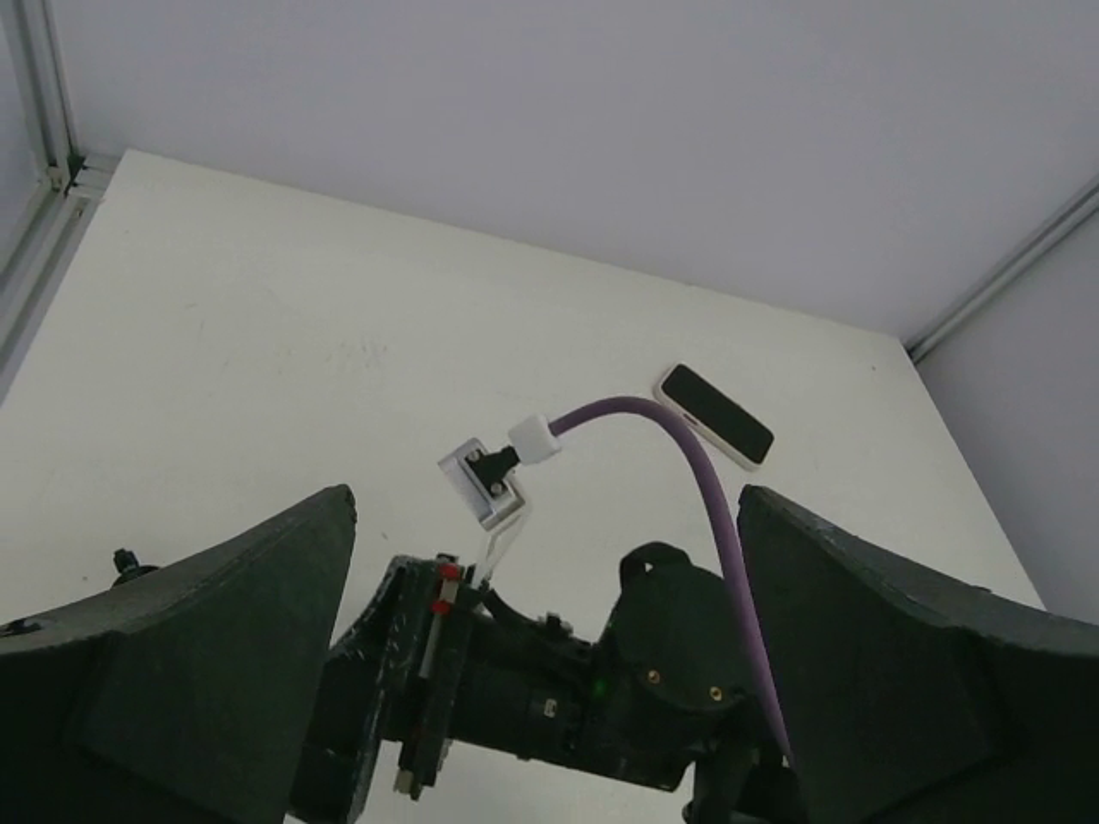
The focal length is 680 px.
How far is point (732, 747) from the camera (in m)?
0.275
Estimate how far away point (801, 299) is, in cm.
100.2
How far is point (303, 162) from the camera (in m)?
0.741
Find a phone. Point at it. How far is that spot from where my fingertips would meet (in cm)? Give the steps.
Where the fingertips would meet: pixel (546, 500), depth ≈ 14.9 cm
Phone: pixel (718, 419), depth ≈ 78.5 cm
Forward = object depth − fingertip depth = 78.5 − 14.9 = 63.6 cm
Right of the fingertips ≈ 19.4 cm
Down from the fingertips ≈ -2.1 cm
Total distance = √(forward² + right² + down²) = √(63.6² + 19.4² + (-2.1)²) = 66.5 cm
